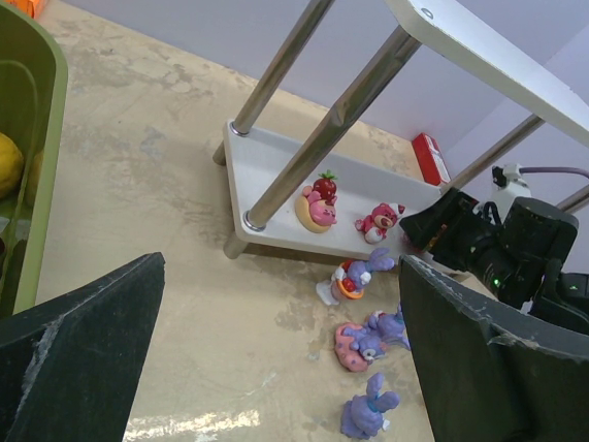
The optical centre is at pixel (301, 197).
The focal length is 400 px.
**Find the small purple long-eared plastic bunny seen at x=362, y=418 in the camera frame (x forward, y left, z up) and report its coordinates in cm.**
(42.0, -6.4, -23.2)

